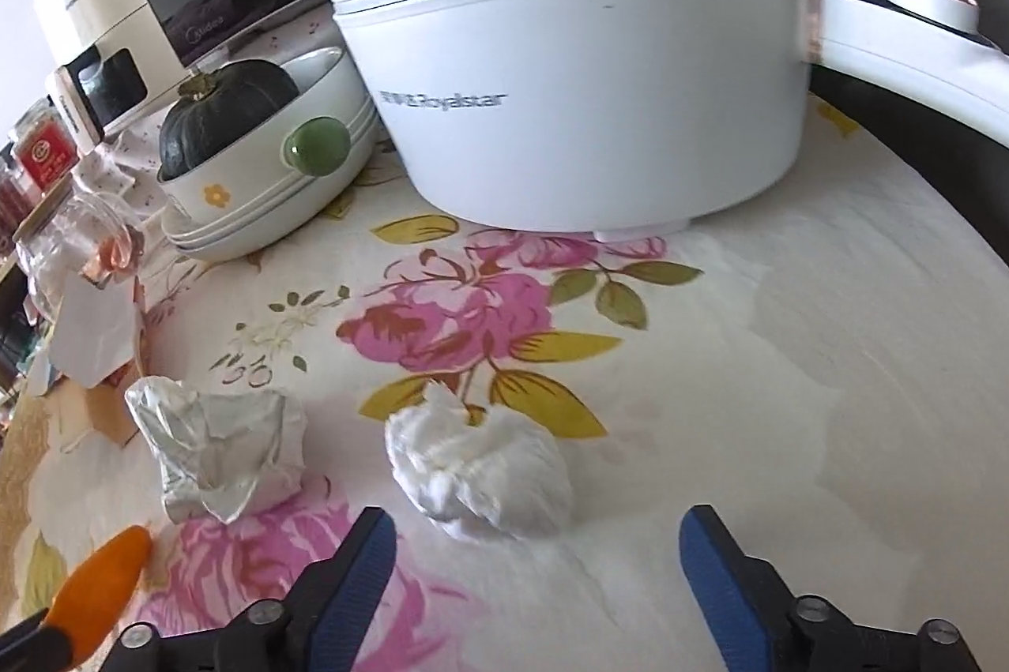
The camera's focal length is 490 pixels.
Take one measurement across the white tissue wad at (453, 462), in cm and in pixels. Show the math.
Actual size ≈ 5.2 cm
Edges: (385, 442), (573, 498)
Apparent size = √((573 − 385)² + (498 − 442)²) = 196 px
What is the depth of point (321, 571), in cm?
8.5
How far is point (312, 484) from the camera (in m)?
0.16
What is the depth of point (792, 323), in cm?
15.6
